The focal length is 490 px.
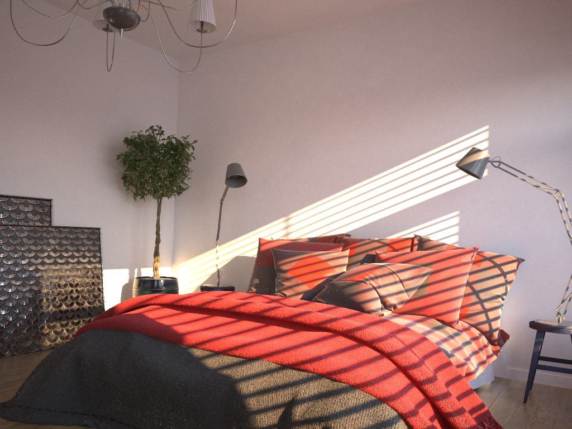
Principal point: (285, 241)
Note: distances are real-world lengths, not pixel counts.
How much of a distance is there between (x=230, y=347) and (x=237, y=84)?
3.54 meters

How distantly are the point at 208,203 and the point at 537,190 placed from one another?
3.12m

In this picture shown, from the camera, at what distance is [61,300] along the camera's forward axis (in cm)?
414

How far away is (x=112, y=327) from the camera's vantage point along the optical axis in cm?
264

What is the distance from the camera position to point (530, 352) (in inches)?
139

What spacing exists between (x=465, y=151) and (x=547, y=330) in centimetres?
149

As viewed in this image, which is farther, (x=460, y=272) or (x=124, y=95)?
(x=124, y=95)

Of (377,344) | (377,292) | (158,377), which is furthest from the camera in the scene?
(377,292)

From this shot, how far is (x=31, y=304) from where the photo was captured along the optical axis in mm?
3924

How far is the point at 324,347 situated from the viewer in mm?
2066

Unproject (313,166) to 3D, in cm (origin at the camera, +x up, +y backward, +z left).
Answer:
(69, -454, -25)

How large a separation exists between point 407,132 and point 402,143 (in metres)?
0.10

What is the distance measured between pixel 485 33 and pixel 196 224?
3.24 m

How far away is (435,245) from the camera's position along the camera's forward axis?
3639mm

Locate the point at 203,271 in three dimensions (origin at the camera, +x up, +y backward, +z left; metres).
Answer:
(-0.31, -5.26, 0.88)

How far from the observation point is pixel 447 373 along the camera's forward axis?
2190 mm

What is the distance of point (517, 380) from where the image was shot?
3.56m

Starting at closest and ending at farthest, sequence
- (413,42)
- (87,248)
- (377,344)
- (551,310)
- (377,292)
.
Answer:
(377,344) < (377,292) < (551,310) < (413,42) < (87,248)

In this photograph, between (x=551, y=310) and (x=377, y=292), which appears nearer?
(x=377, y=292)

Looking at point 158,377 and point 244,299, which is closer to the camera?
point 158,377

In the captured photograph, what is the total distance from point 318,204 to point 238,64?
1.75 meters

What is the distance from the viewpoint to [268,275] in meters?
3.89

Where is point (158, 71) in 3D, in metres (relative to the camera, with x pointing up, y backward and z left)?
(1.81, -5.26, 1.35)
